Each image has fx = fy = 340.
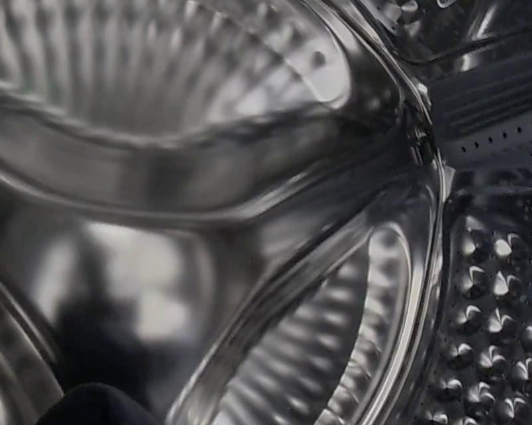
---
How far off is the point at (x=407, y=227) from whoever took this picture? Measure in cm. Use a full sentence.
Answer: In camera coordinates, the point at (x=407, y=227) has a depth of 24.6 centimeters.
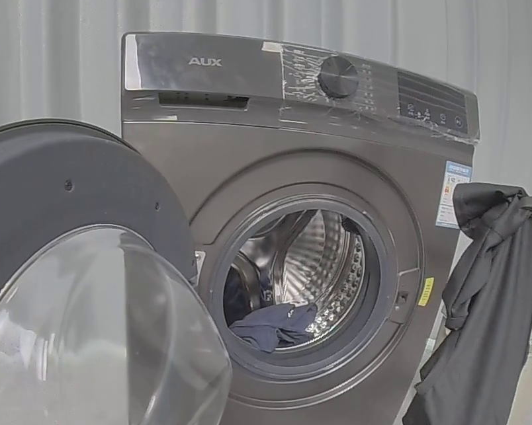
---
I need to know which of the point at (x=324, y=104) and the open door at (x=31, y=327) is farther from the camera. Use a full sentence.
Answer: Ranking the point at (x=324, y=104) and the open door at (x=31, y=327) by depth, the farther comes out as the point at (x=324, y=104).
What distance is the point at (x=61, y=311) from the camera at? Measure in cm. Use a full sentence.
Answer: Relative to the camera, the point at (x=61, y=311) sits at a depth of 19.2 centimeters.
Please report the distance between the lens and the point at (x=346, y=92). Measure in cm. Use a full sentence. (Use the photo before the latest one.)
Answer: The estimated depth of the point at (x=346, y=92) from the camera is 22.1 centimeters.
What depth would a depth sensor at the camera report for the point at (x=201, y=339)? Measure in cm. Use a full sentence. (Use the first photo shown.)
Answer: The point at (x=201, y=339) lies at roughly 15.5 centimeters from the camera.
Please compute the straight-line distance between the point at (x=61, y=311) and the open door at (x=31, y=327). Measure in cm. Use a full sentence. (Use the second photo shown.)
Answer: The distance of the point at (x=61, y=311) from the open door at (x=31, y=327) is about 2.3 centimeters.
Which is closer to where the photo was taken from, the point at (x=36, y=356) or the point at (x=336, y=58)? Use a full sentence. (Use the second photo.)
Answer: Comparing how far the point at (x=36, y=356) and the point at (x=336, y=58) are from the camera, the nearer is the point at (x=36, y=356).
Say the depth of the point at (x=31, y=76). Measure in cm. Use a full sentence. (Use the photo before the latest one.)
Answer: The z-distance from the camera to the point at (x=31, y=76) is 13.3 centimeters.
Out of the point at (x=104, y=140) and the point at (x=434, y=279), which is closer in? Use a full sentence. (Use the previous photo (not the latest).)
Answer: From the camera's viewpoint, the closer of the point at (x=104, y=140) and the point at (x=434, y=279) is the point at (x=104, y=140).
